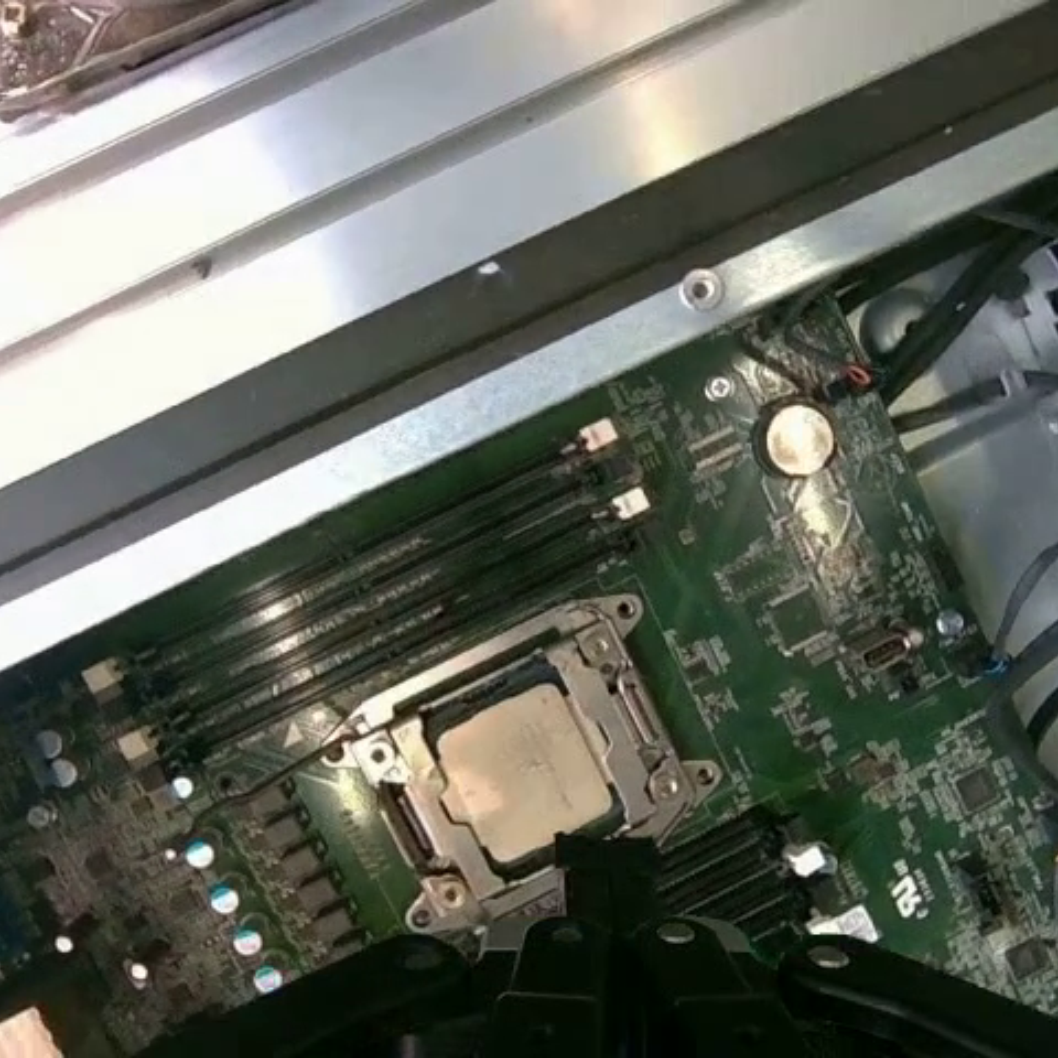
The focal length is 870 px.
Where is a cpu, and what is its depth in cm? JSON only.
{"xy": [516, 772], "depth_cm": 25.2}
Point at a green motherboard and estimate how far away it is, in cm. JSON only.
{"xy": [799, 620], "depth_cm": 26.4}
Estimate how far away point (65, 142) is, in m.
0.263
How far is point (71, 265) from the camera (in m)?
0.266
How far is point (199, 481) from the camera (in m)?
0.102
